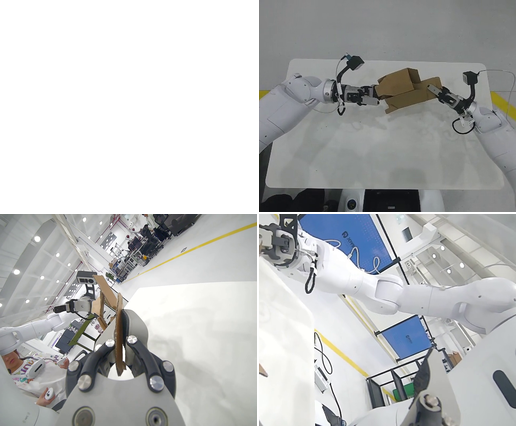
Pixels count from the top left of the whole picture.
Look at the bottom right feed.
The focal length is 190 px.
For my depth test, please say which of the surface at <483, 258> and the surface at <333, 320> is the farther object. The surface at <483, 258>.
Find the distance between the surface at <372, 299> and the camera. Approximately 0.51m.
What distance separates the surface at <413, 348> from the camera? Approximately 4.76m.
